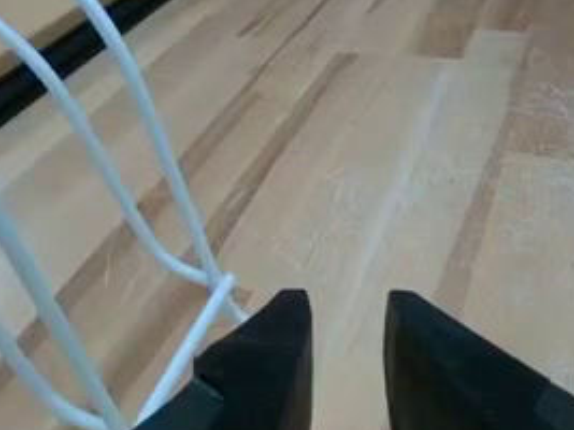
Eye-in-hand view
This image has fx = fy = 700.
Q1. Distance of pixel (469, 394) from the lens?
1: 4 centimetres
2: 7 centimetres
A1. 2

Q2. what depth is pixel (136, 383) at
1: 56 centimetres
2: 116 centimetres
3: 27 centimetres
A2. 3

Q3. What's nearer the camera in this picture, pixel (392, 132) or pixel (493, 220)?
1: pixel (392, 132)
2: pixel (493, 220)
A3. 2

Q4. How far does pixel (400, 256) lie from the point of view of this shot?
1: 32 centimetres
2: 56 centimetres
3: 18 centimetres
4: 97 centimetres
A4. 1

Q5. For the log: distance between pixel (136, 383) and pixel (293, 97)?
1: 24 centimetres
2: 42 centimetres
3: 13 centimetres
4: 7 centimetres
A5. 1

